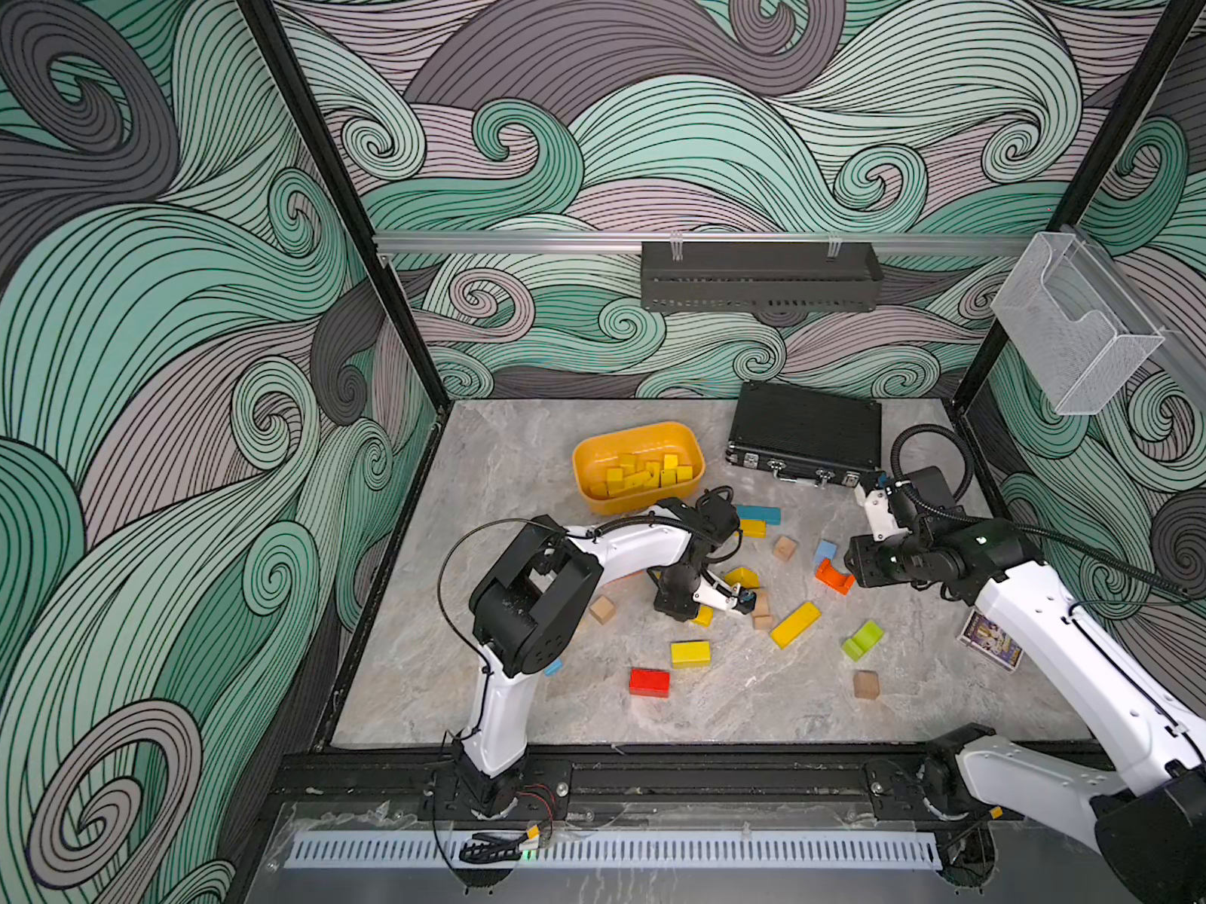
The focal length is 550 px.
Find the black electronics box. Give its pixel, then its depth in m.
(769, 421), 1.153 m
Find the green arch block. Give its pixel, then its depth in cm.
(861, 643), 86.7 cm
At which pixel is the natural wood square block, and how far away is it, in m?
(784, 548), 0.973 m
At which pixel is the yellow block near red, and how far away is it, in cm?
(682, 655), 84.8 cm
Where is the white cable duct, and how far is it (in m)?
(869, 849), 0.714 m
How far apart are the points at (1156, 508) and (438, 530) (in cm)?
116.1
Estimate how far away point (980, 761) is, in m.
0.609
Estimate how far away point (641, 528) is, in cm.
62.4
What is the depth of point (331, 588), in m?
0.891
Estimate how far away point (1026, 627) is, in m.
0.488
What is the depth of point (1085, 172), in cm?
87.2
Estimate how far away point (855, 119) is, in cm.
83.2
